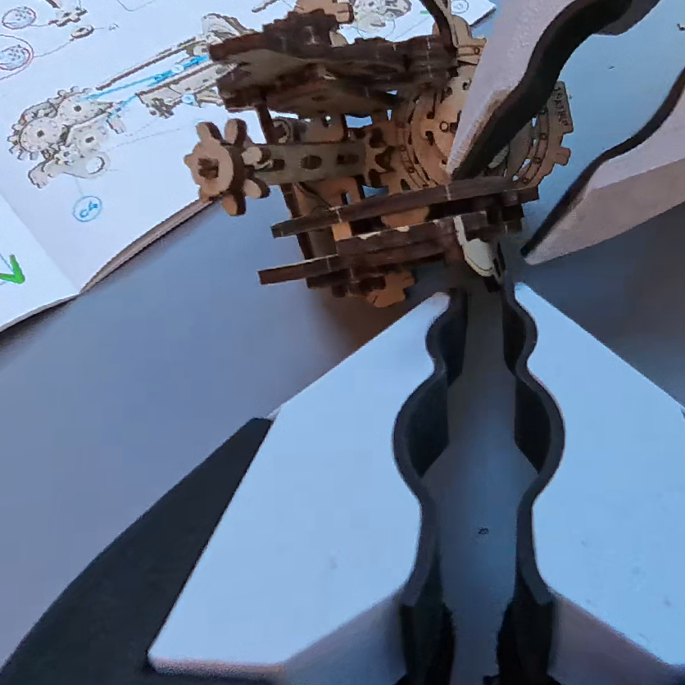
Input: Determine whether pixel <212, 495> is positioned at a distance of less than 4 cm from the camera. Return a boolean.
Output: false
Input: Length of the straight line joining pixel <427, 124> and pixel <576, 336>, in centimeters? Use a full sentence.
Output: The distance from pixel <427, 124> to pixel <576, 336> is 6.2 cm.
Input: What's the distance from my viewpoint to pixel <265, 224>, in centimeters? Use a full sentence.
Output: From the viewpoint of this photo, pixel <265, 224> is 19.5 cm away.
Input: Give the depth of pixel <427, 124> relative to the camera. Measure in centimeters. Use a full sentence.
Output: Judging by eye, pixel <427, 124> is 14.3 cm from the camera.
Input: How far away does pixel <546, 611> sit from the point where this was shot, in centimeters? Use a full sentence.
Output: The distance from the camera to pixel <546, 611> is 6.9 cm.
